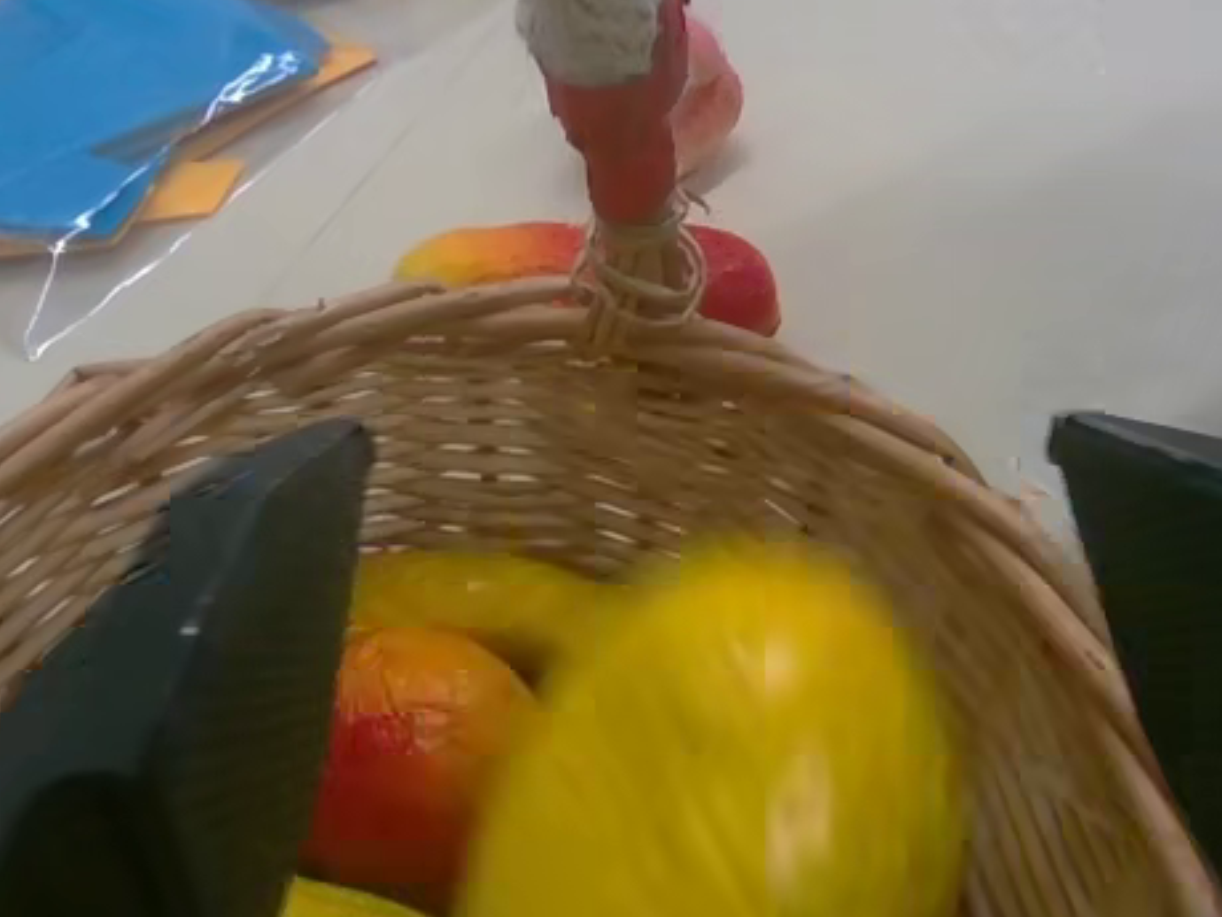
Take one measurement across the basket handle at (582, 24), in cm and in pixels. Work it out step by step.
Physical size ≈ 2.3 cm
Endpoints: (523, 39), (686, 0)
Size in the image = √((686 - 523)² + (39 - 0)²) = 168 px
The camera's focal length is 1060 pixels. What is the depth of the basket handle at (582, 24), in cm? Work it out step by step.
Depth = focal length · physical size / size in the image = 1060 · 2.3 / 168 = 14.5 cm
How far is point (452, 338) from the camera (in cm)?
20.1
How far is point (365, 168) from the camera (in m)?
0.436
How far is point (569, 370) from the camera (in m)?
0.206
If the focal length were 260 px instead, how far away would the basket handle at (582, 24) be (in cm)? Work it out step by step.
Depth = focal length · physical size / size in the image = 260 · 2.3 / 168 = 3.6 cm
